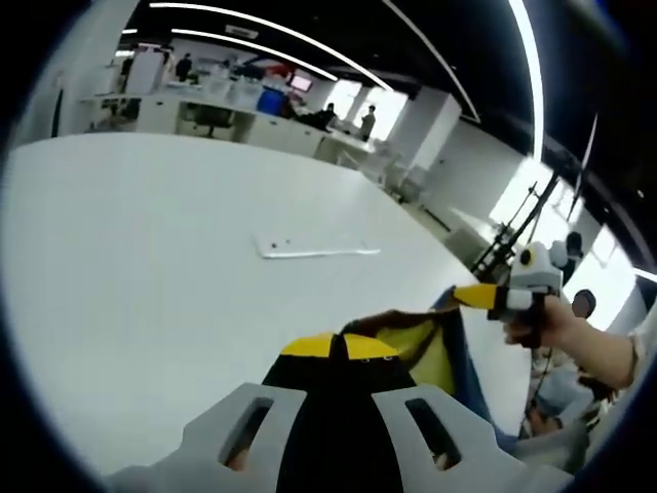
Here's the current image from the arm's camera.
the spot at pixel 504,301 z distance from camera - 7.2 inches
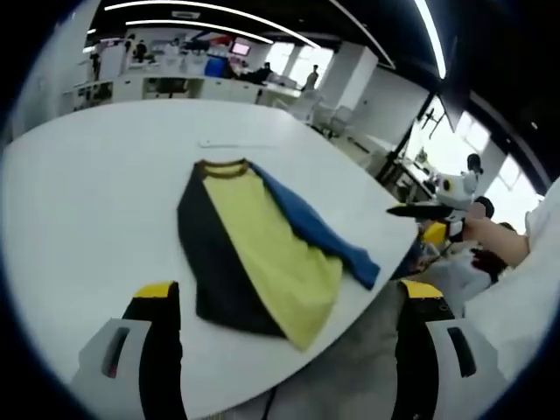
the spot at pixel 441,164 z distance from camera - 122.1 inches
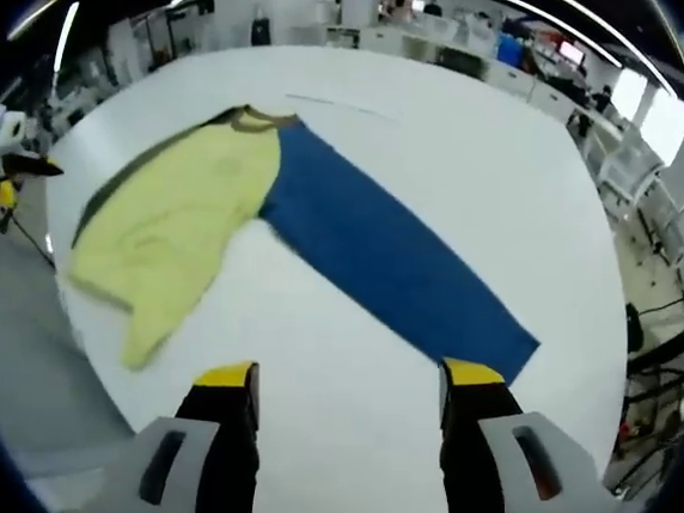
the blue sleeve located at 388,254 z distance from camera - 9.2 inches
